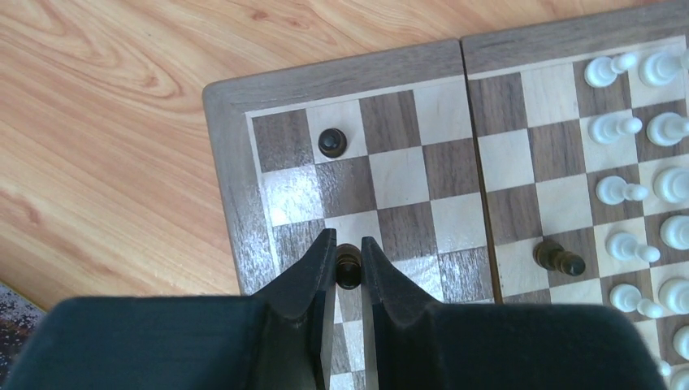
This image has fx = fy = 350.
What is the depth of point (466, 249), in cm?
19.7
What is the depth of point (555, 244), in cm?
19.1
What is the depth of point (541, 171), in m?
0.194
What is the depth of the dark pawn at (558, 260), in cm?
17.8
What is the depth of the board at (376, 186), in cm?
19.6
